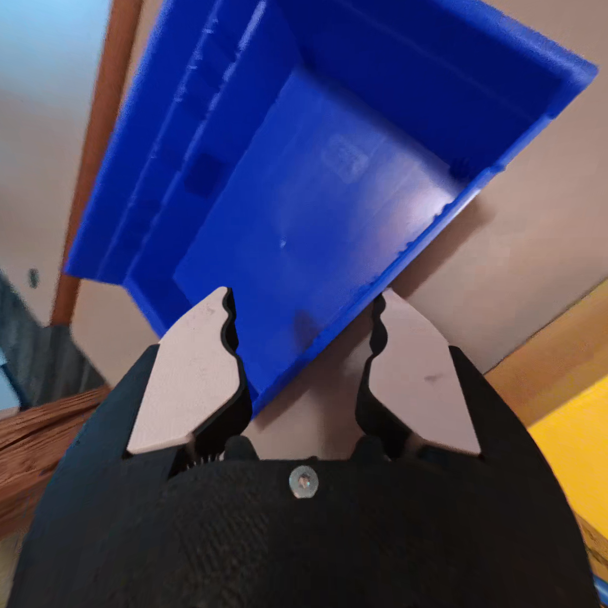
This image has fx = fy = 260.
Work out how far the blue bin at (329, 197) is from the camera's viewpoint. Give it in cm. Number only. 22.3
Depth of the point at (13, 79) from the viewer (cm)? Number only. 41.2
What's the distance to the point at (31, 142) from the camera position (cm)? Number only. 40.4
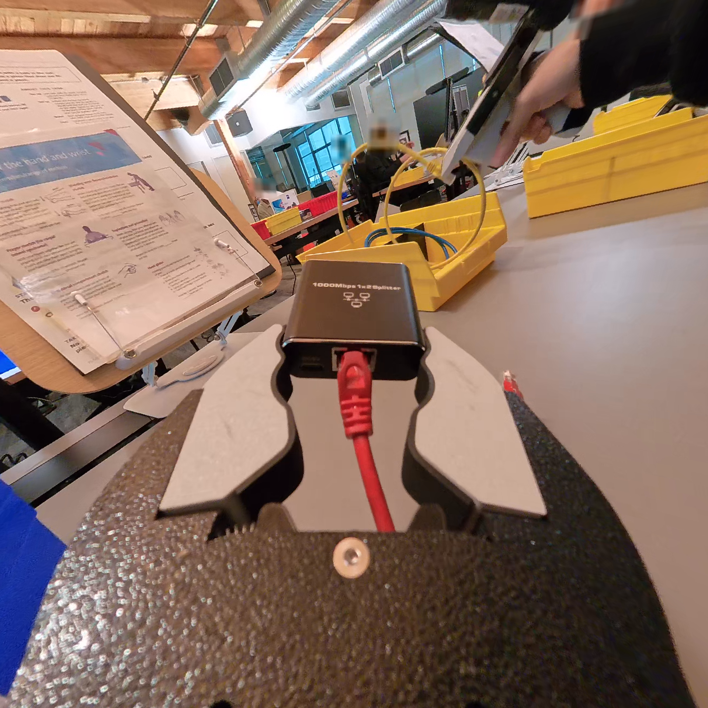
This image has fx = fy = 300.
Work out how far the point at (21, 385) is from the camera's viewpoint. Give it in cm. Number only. 118.8
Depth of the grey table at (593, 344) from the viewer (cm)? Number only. 26.2
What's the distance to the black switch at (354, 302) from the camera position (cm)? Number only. 12.3
